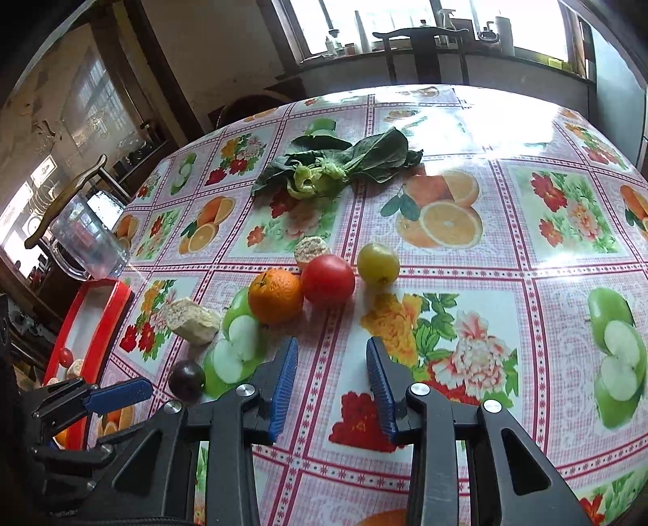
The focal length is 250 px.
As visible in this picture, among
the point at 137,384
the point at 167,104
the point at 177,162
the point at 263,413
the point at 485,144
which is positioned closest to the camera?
the point at 263,413

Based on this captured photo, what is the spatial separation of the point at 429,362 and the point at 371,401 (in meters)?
0.036

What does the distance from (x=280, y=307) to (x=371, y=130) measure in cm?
22.9

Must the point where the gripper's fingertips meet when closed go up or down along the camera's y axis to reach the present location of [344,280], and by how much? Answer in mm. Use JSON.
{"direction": "up", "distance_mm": 36}

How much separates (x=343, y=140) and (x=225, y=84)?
1.664 metres

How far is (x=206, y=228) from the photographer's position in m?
0.259

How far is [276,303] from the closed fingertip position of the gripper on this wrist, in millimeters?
40

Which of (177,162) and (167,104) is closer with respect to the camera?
(177,162)

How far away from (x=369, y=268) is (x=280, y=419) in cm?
9.3

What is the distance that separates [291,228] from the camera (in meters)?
0.209

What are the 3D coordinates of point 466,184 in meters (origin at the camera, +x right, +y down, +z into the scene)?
(0.112, -0.077, 0.172)

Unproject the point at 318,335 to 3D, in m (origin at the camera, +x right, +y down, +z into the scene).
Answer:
(-0.007, 0.033, 0.145)

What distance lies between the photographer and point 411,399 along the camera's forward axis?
75 millimetres

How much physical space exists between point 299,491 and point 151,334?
0.188 meters

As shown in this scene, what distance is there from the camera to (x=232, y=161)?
1.013 feet

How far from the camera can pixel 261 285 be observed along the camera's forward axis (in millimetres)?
142

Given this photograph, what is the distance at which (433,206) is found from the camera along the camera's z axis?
0.570 feet

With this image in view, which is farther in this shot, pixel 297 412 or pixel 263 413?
pixel 297 412

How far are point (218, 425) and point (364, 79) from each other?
147.9 centimetres

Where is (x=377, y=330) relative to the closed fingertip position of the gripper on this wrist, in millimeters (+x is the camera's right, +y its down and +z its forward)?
(25, -7, 7)

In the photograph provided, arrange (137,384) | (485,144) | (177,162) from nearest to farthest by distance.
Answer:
(137,384)
(485,144)
(177,162)

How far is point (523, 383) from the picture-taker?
0.090 metres

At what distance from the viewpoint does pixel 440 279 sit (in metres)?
0.142

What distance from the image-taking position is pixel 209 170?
321 mm

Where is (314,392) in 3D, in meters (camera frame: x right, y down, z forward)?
(-0.008, 0.061, 0.124)

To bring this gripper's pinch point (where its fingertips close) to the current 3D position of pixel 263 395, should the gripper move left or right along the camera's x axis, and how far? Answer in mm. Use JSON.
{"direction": "left", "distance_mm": 24}

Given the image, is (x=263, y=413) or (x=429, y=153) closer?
(x=263, y=413)
